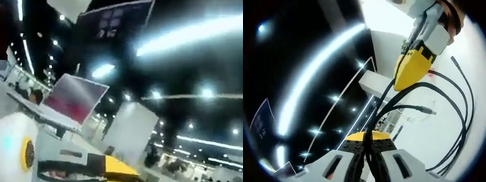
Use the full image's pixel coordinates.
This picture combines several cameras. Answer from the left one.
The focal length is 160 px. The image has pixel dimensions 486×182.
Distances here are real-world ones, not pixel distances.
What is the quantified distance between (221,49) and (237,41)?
0.345 m

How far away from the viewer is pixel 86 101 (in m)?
0.762

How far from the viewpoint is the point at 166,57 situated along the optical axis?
318.0cm

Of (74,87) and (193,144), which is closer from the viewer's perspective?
(74,87)

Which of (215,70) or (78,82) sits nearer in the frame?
(78,82)

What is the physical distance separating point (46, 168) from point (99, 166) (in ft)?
0.208

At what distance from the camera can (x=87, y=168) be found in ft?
0.539

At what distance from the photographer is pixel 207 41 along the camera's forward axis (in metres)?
2.286

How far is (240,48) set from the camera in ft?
6.364

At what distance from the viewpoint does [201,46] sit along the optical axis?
2451mm

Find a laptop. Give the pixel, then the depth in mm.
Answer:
(74, 99), 795 mm

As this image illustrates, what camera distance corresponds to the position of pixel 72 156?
16.6cm

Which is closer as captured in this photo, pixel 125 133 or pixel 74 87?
pixel 74 87

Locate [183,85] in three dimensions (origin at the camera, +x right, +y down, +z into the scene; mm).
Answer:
(1406, -160, 3510)

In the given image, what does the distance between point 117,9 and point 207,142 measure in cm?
495.4

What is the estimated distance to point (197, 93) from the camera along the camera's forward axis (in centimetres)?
330.4

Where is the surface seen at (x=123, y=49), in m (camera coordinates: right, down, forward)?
(0.002, -0.200, 0.763)

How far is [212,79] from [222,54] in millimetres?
713
